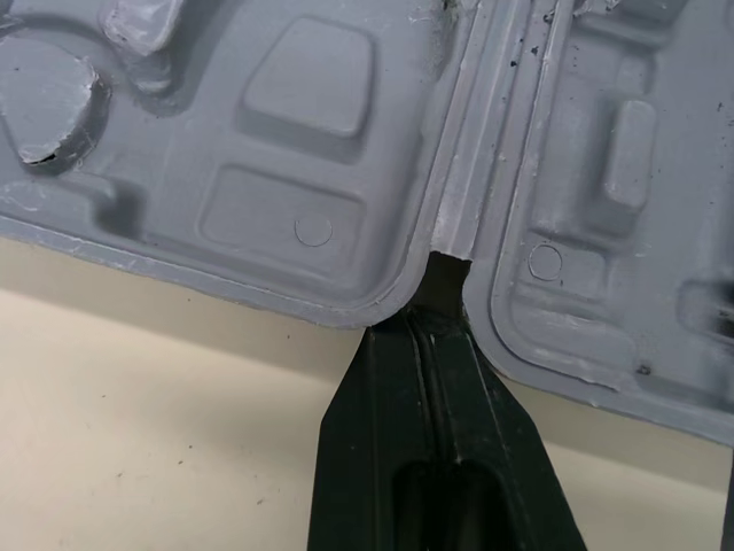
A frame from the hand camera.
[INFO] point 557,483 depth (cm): 6
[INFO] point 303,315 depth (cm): 8
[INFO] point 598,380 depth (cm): 8
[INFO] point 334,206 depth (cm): 10
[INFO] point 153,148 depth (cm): 10
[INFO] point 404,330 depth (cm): 8
